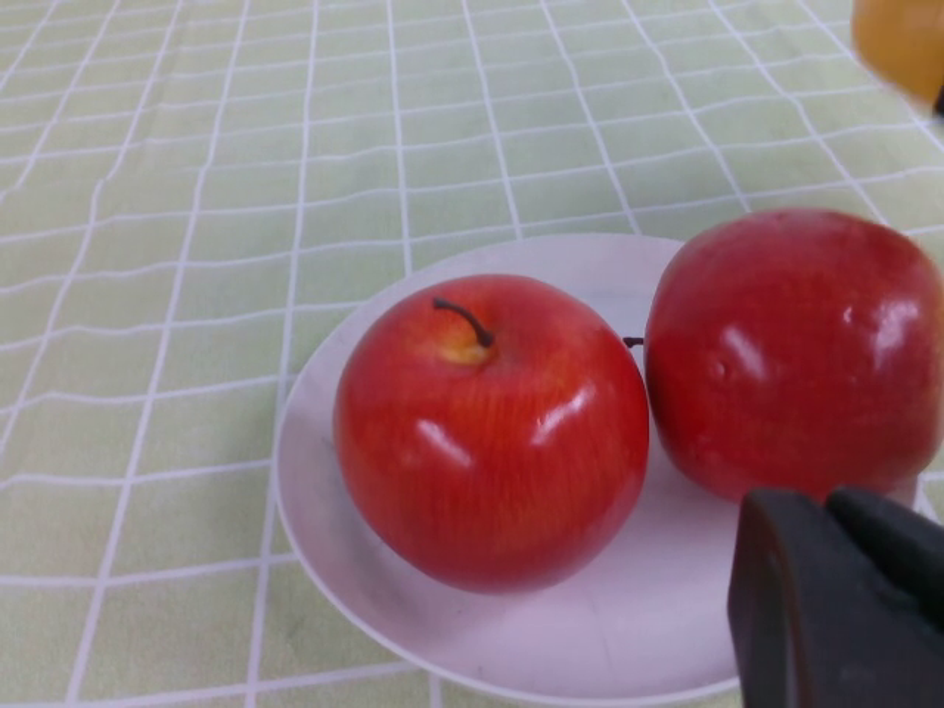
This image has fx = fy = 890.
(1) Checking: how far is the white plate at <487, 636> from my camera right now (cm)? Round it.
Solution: 24 cm
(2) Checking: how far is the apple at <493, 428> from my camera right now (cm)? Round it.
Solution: 20 cm
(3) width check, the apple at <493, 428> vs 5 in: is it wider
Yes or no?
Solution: no
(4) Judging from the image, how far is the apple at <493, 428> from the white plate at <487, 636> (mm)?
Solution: 68 mm
